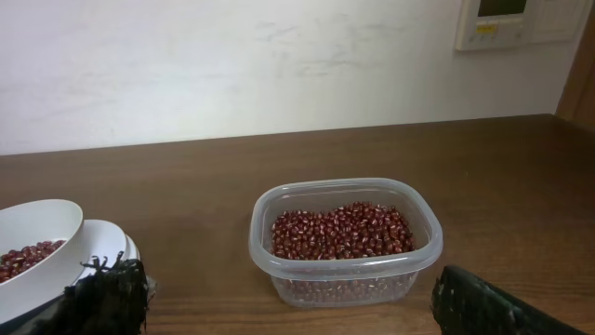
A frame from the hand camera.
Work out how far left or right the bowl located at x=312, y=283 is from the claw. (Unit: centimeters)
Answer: 1.4 cm right
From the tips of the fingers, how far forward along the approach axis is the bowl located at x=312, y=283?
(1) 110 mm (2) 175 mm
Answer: 1
